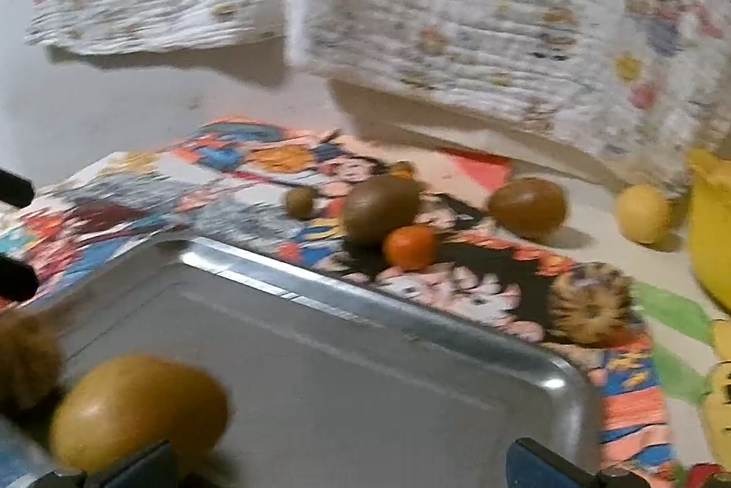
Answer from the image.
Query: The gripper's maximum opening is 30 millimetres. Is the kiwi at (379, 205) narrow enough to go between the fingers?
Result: no
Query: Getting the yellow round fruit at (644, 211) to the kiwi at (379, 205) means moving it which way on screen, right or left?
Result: left
